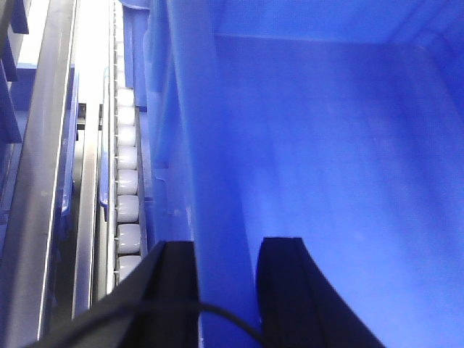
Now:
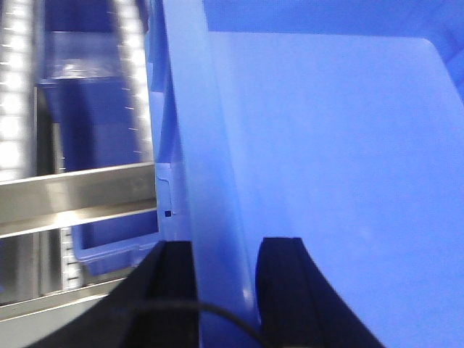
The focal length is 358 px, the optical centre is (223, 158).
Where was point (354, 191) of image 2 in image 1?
[351, 204]
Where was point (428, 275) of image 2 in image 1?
[426, 287]
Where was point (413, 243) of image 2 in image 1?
[411, 256]
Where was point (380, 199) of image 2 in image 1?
[377, 211]
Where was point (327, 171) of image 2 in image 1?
[325, 184]
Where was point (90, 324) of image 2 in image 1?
on the gripper
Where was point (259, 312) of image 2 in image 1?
on the gripper
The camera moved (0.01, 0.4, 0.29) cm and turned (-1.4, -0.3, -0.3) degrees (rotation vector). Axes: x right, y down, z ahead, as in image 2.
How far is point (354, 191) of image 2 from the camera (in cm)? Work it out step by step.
In image 1: (351, 204)
Lens distortion: small
Without the rotation = (351, 204) rotated by (1.4, 0.3, 0.3) degrees = (353, 196)
Parallax in y = 196 − 191 = 5 px, too small to triangulate
Depth ≈ 29.4 cm
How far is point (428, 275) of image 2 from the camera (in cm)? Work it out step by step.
In image 1: (426, 287)
Lens distortion: small
Without the rotation = (426, 287) rotated by (1.4, 0.3, 0.3) degrees = (426, 279)
Parallax in y = 279 − 275 = 4 px, too small to triangulate
Depth ≈ 28.6 cm
